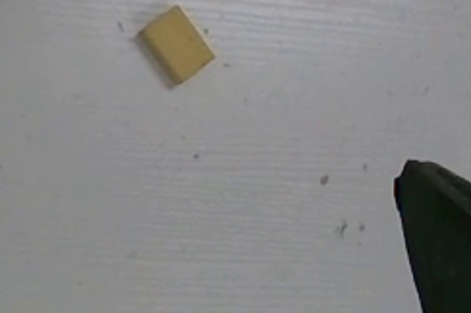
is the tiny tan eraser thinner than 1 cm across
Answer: No
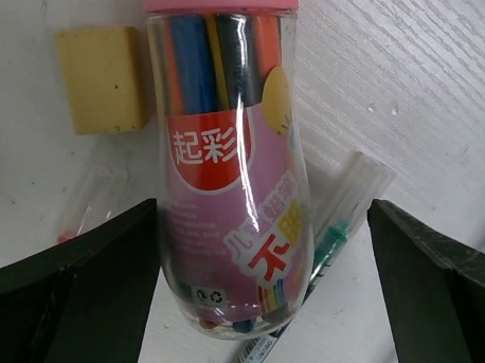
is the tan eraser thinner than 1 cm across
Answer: No
